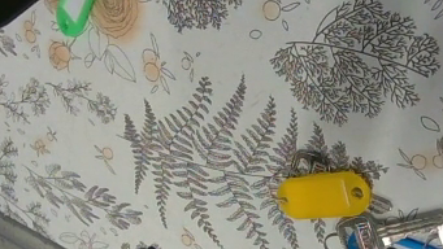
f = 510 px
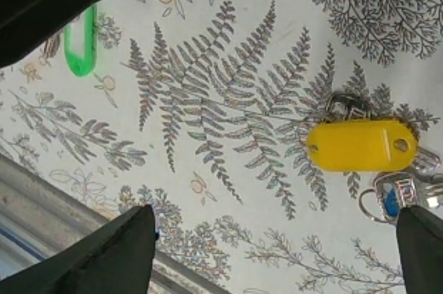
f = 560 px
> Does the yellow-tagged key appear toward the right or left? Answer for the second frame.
Right.
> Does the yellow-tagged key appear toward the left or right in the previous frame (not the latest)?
Right.
